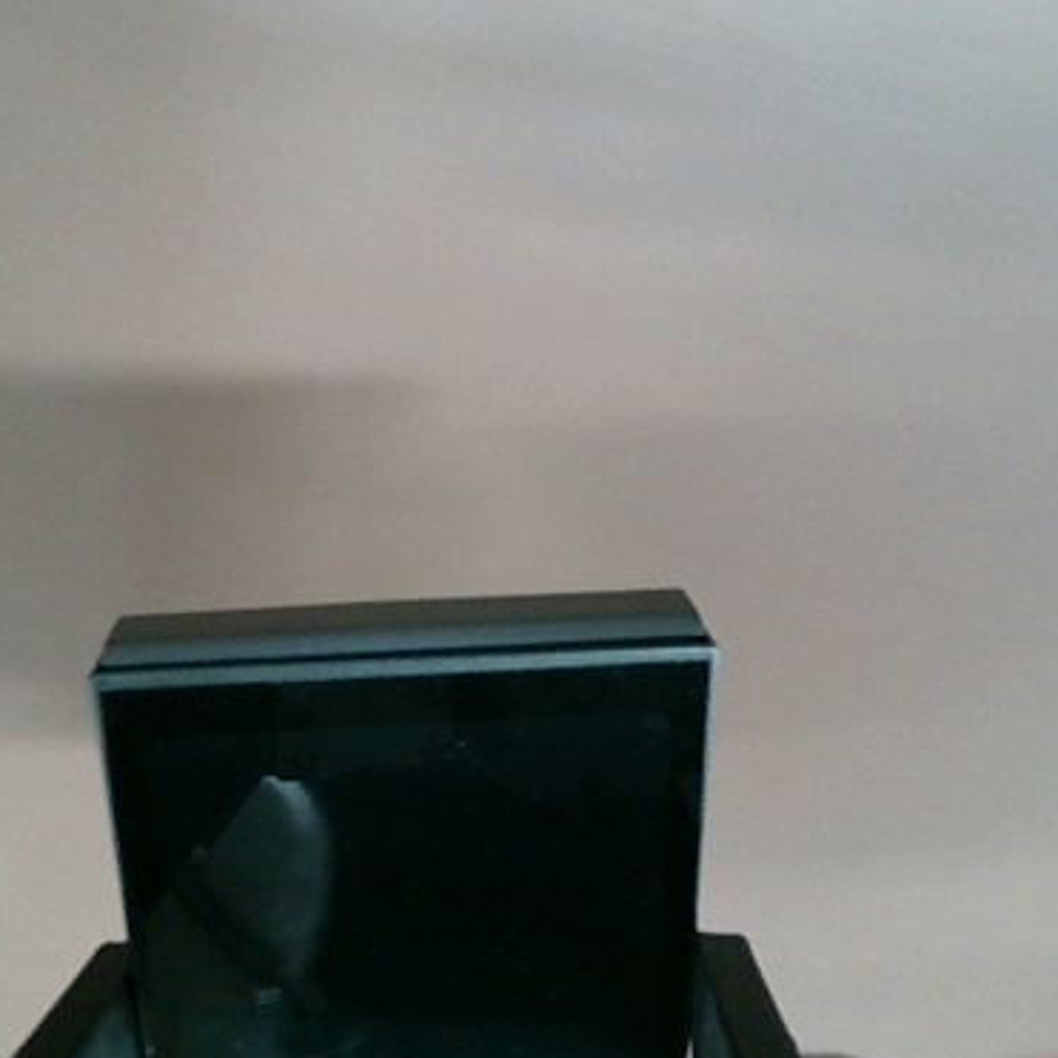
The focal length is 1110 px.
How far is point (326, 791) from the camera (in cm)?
13.3
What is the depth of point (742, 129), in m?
0.216
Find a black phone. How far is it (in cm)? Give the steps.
Pixel: (409, 822)
Edge pixels: (128, 916), (695, 883)
Size in pixels = √((695 − 128)² + (916 − 883)²) = 568 px
Real size ≈ 7.2 cm
Distance from the camera = focal length × real size ÷ size in pixels = 1110 × 7.2 ÷ 568 = 14.1 cm
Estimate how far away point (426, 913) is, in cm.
14.1
